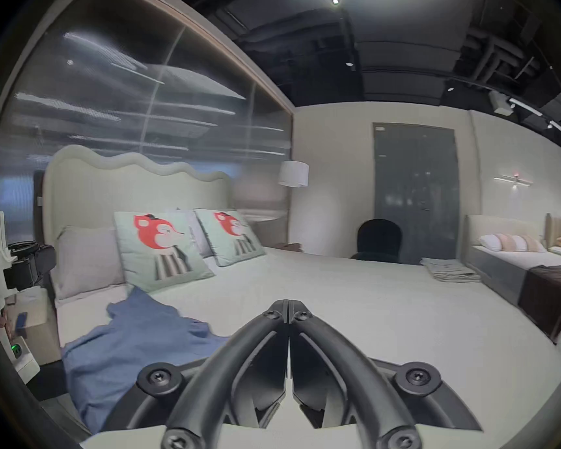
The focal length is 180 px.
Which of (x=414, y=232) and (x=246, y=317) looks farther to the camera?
(x=414, y=232)

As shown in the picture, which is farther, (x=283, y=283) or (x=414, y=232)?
(x=414, y=232)

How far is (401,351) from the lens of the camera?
12.36 inches

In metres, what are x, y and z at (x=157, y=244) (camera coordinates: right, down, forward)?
(-0.520, 0.083, 0.673)

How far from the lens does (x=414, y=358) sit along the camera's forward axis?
0.279 meters

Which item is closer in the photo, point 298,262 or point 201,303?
point 201,303

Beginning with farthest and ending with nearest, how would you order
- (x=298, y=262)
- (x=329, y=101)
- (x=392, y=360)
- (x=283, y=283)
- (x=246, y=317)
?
(x=329, y=101) → (x=298, y=262) → (x=283, y=283) → (x=246, y=317) → (x=392, y=360)

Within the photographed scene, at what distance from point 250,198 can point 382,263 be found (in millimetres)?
1555

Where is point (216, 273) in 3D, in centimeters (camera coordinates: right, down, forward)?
(-31.8, 24.4, 86.8)

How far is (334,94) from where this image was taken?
2615mm

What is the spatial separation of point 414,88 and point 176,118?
10.003ft

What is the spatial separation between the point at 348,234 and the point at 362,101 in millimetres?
2240

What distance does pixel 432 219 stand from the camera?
2.109 meters

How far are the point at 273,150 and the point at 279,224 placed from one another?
3.546ft

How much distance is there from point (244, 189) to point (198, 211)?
0.975m

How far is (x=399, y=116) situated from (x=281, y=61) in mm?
2380

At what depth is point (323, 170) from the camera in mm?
2783

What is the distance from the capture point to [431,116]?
6.324 feet

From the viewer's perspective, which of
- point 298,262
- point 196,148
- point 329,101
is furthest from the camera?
point 329,101

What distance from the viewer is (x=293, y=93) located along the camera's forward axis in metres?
2.950

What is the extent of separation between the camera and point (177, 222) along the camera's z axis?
83.9cm

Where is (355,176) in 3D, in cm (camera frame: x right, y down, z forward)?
(112.3, -73.3, 258.3)

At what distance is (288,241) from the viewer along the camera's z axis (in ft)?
9.995
